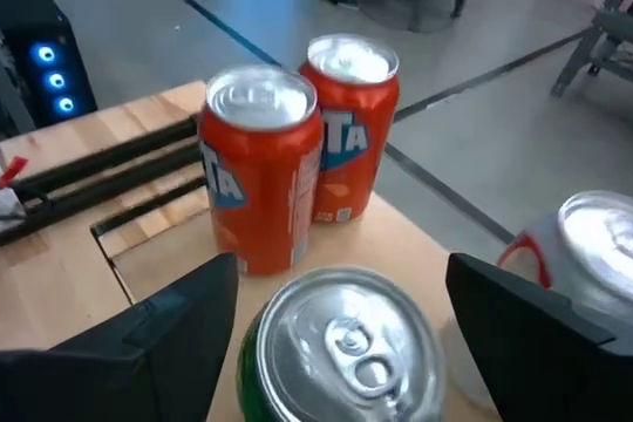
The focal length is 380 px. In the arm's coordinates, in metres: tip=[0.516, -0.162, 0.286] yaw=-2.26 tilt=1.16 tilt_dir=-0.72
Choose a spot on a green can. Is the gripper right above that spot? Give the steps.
Green can: at (340, 362)
Where the gripper would land: (348, 294)
Offset right in the image ≈ -0.003 m
Offset up in the image ≈ -0.021 m
Image right, in the arm's axes = (cos(yaw), sin(yaw)) = (cos(-2.26), sin(-2.26)) = (-0.636, -0.772)
Image up, in the arm's axes = (-sin(yaw), cos(yaw)) = (0.772, -0.636)
Move = offset right * image right + offset up * image up = -0.003 * (-0.636, -0.772) + (-0.021) * (0.772, -0.636) = (-0.014, 0.016) m
Target = tip + move = (0.516, -0.162) + (-0.014, 0.016) = (0.502, -0.146) m
Length of the move = sqrt((-0.014)^2 + 0.016^2) = 0.021 m
Lined up (within 0.02 m)? 0.021 >= 0.02, so no
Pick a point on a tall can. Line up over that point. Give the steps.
Tall can: at (351, 65)
Where the gripper would land: (348, 294)
Offset right in the image ≈ 0.010 m
Offset up in the image ≈ 0.148 m
Image right, in the arm's axes = (cos(yaw), sin(yaw)) = (cos(-2.26), sin(-2.26)) = (-0.636, -0.772)
Image up, in the arm's axes = (-sin(yaw), cos(yaw)) = (0.772, -0.636)
Move = offset right * image right + offset up * image up = 0.010 * (-0.636, -0.772) + 0.148 * (0.772, -0.636) = (0.108, -0.102) m
Target = tip + move = (0.516, -0.162) + (0.108, -0.102) = (0.624, -0.264) m
Length of the move = sqrt(0.108^2 + (-0.102)^2) = 0.149 m
Lined up already (within 0.02 m)? 0.149 >= 0.02, so no
